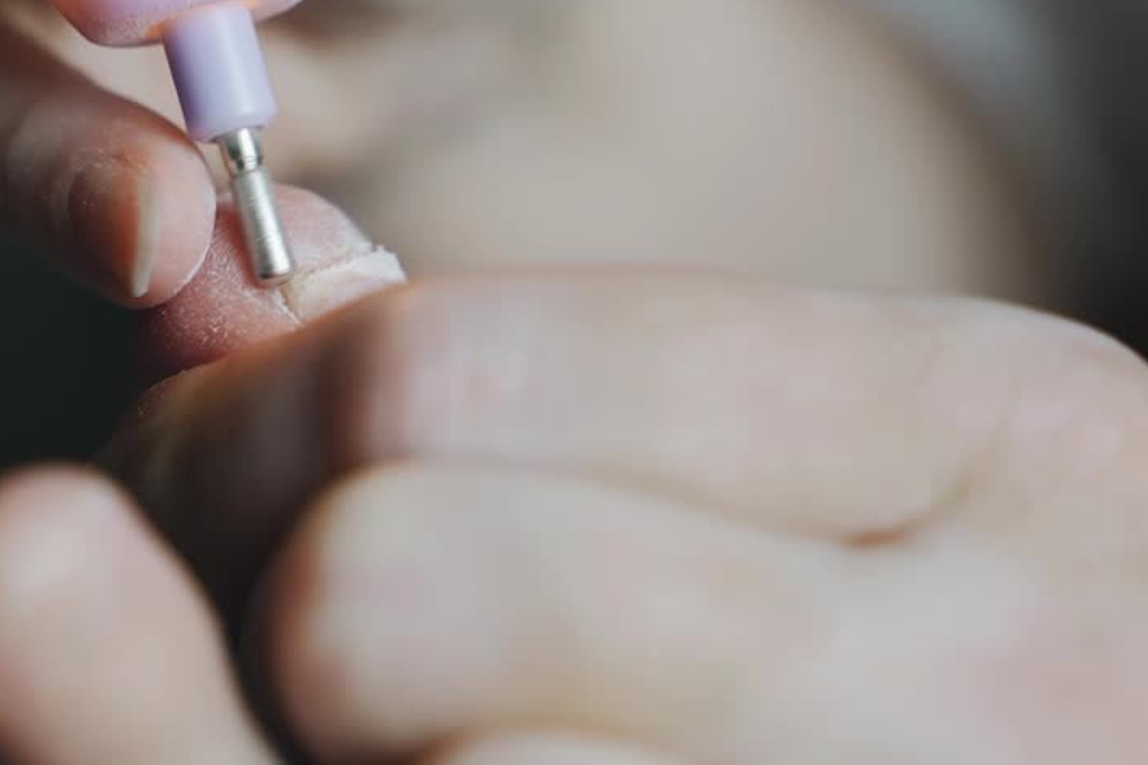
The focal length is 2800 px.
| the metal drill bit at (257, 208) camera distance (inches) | 8.4 |
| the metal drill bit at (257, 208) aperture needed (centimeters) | 0.3 |
